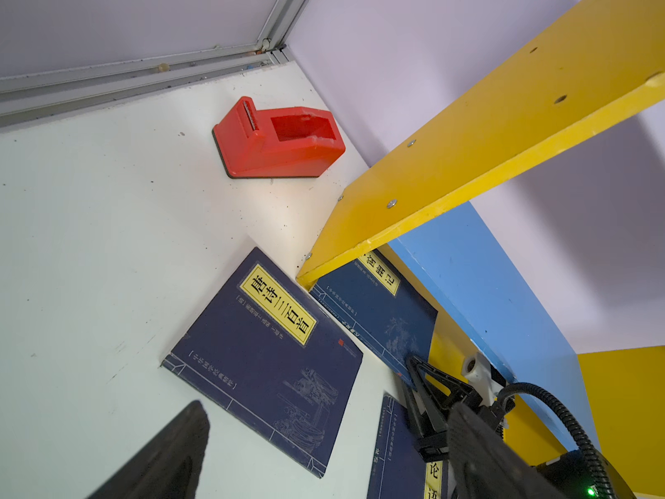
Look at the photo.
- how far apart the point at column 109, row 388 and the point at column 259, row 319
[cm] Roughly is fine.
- 13 cm
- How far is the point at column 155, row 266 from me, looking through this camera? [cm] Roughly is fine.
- 25 cm
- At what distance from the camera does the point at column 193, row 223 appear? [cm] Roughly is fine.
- 29 cm
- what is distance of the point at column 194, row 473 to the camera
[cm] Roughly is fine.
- 8 cm
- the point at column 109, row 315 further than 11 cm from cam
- yes
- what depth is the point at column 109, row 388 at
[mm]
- 200 mm
